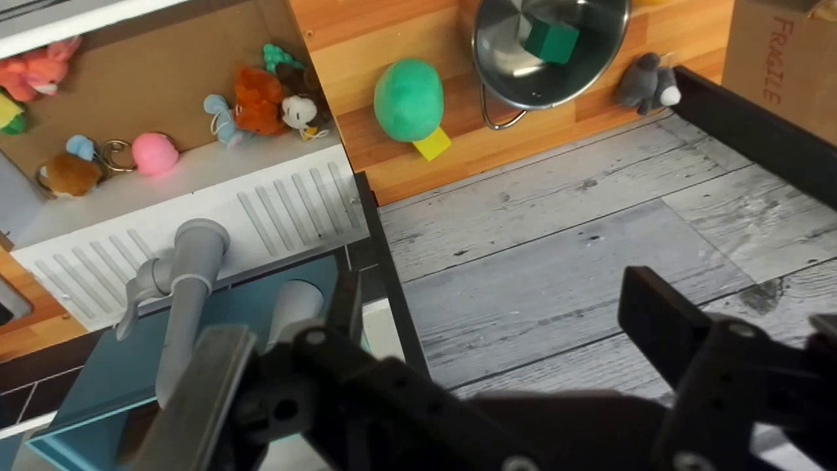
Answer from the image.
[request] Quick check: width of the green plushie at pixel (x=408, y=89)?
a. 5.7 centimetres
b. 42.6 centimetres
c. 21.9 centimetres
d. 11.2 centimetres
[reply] a.
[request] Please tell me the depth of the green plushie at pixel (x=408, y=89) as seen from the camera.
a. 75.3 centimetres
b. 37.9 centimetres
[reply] b.
